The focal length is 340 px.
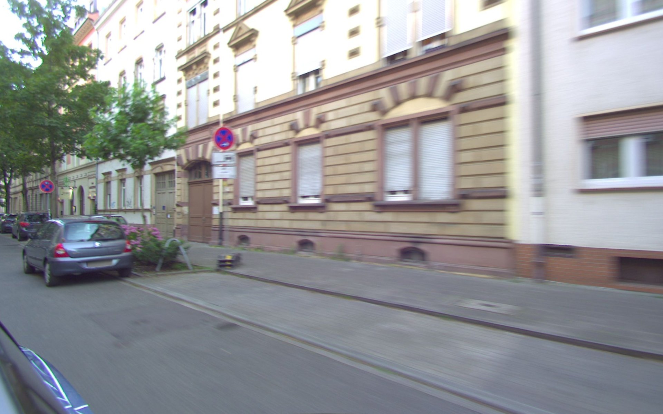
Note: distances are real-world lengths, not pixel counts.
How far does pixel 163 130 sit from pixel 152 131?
662 millimetres

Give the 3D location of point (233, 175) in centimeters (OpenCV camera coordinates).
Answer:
(-234, -76, 871)

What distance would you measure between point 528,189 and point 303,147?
669 centimetres

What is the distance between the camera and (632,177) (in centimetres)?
596

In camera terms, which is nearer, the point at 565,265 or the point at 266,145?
the point at 565,265

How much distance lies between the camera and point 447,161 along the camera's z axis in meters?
8.14

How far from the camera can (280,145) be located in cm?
1167

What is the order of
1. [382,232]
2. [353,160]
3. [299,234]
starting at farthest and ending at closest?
[299,234], [353,160], [382,232]

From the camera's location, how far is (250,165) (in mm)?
13060

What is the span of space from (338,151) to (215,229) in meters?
6.80

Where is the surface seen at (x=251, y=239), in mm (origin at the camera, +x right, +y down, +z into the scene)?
(-2730, 1220, 12658)

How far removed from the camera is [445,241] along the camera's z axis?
25.9 feet

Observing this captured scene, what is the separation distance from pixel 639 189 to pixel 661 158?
727 millimetres

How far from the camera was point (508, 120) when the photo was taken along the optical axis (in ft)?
23.4

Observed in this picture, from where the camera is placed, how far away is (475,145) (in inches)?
296

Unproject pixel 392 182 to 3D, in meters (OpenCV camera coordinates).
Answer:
(1.75, -0.61, 9.07)

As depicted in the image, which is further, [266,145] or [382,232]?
[266,145]

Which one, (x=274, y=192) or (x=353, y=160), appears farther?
(x=274, y=192)

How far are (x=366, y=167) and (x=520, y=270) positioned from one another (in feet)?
14.4

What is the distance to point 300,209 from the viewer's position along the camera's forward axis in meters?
11.0

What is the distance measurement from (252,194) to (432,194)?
7130 millimetres

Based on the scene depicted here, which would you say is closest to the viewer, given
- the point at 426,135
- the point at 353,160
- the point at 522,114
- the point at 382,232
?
the point at 522,114

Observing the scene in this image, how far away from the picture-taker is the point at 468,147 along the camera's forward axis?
7603 millimetres
